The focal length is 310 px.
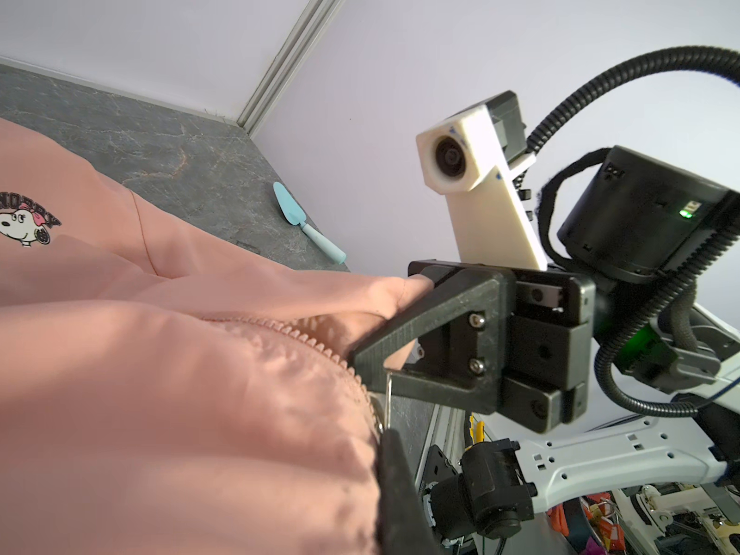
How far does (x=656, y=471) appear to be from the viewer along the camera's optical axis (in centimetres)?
32.2

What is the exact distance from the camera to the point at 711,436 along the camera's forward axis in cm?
31.8

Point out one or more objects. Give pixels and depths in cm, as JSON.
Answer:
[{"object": "cartoon badge", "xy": [20, 223], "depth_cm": 25.2}]

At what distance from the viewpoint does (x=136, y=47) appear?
475mm

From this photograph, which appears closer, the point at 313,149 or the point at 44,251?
the point at 44,251

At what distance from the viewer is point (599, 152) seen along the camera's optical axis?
6.45 inches

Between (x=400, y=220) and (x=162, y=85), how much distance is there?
1.645ft

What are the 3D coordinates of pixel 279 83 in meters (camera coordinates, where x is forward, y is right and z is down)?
(0.694, -0.203, -0.409)

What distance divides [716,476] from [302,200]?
765 millimetres

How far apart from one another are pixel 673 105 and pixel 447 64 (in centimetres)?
37.9

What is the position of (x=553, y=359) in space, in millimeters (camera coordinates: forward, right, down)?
(120, 70, 29)

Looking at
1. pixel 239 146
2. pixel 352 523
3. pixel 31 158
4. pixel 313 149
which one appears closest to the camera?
pixel 352 523

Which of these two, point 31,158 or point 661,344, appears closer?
point 661,344

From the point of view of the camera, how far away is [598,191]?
161mm

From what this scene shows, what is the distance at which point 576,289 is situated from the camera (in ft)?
0.378

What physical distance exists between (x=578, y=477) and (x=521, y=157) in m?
0.361

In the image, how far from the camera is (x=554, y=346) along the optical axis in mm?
120

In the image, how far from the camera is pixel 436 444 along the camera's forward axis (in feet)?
1.747
